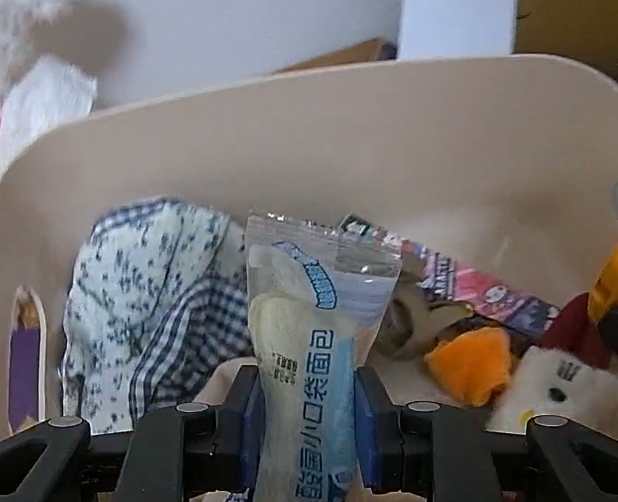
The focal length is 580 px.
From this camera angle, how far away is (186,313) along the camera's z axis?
256 mm

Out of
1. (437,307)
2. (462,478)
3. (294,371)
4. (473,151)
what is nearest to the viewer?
(462,478)

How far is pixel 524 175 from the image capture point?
0.318 meters

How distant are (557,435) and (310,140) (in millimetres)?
216

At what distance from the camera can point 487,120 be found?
290 millimetres

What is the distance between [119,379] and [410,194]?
18.4cm

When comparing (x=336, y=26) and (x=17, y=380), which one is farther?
(x=336, y=26)

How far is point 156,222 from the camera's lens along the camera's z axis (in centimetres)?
27.7

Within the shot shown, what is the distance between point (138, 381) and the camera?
0.236 meters

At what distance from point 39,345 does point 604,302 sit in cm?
23.8

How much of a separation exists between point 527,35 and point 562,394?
0.307 m

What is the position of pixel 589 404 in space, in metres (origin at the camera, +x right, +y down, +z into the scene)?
(0.118, 0.065, 0.219)

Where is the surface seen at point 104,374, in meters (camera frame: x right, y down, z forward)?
(-0.098, 0.059, 0.264)

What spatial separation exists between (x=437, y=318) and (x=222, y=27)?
0.270 metres

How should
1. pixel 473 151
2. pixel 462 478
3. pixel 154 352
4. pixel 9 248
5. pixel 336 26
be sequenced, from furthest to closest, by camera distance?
pixel 336 26
pixel 473 151
pixel 154 352
pixel 9 248
pixel 462 478

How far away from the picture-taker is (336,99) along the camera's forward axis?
10.58 inches

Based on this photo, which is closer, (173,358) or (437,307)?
(173,358)

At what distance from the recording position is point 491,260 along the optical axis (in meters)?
0.331

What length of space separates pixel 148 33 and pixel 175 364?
248mm

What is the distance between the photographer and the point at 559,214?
0.319m

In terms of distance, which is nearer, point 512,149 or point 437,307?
point 437,307

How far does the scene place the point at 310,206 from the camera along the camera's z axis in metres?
0.314

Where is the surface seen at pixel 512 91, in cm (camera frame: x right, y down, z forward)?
(10.4, -8.1, 27.8)
